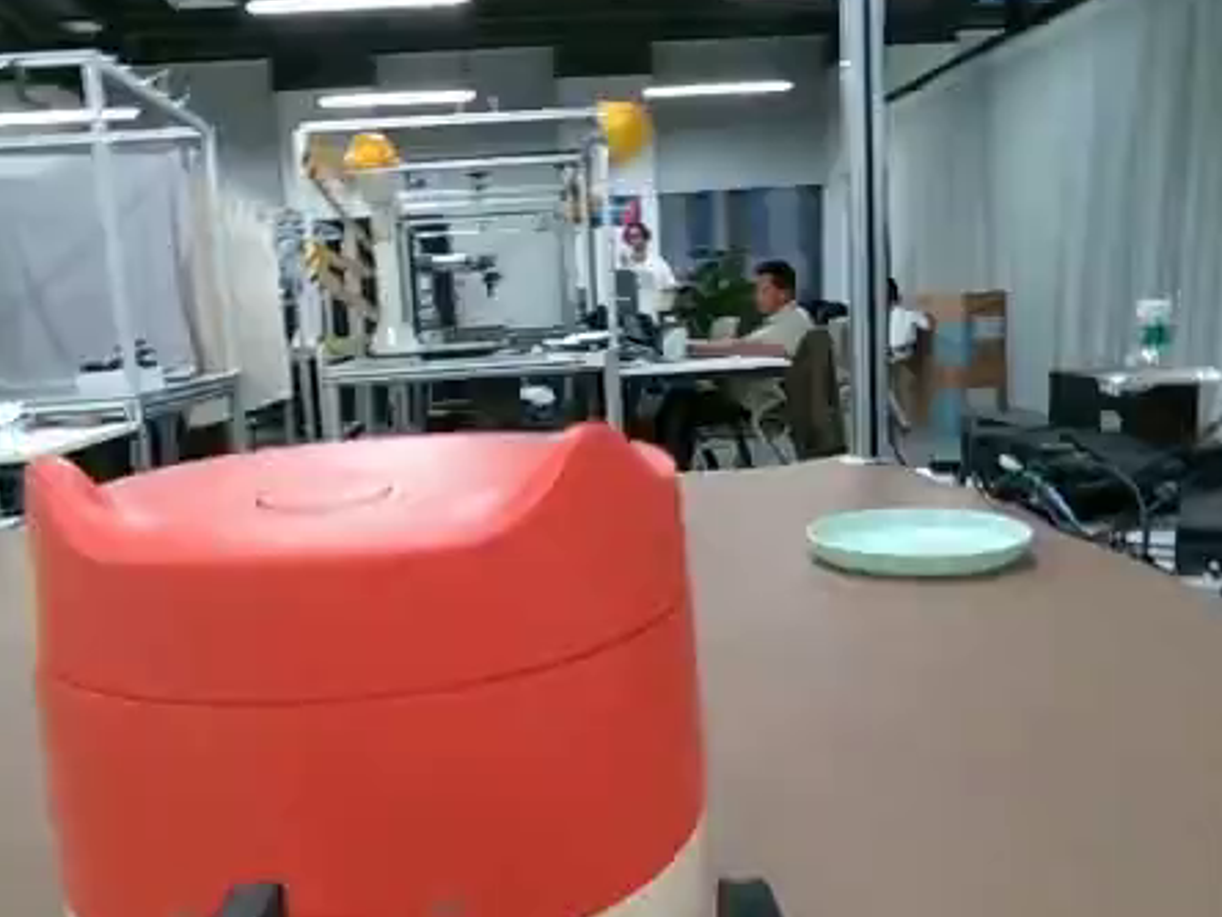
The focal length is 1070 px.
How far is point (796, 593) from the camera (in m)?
0.806
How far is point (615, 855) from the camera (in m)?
0.240
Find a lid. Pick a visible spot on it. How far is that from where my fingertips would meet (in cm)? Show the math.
Where the fingertips would meet: pixel (509, 909), depth ~ 15.6 cm
Lid: pixel (427, 560), depth ~ 20.9 cm
Forward = object depth - fingertip depth = 20.9 - 15.6 = 5.3 cm
Right of the fingertips ~ -1.9 cm
Down from the fingertips ~ -5.0 cm
Straight-line distance = sqrt(forward**2 + right**2 + down**2) = sqrt(5.3**2 + (-1.9)**2 + (-5.0)**2) = 7.5 cm
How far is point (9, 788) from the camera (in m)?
0.526
